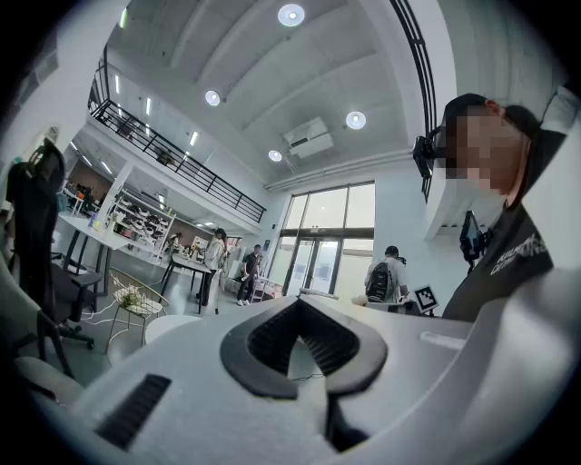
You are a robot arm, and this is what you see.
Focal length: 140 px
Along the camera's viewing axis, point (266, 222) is 5.62 meters out.
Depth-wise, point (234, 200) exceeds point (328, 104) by 2.00 meters.
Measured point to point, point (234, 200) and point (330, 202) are 3.58 meters apart.
